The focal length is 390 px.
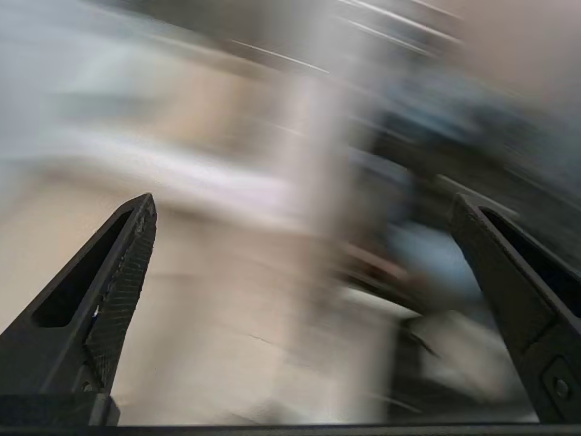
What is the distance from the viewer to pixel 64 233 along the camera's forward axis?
1.628 ft

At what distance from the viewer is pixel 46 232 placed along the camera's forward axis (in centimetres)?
49.1

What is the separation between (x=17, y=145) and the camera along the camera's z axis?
0.509 m

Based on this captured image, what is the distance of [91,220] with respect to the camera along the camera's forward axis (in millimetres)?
517

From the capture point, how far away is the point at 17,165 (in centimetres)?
51.0

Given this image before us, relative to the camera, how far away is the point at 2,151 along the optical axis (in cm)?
50.6
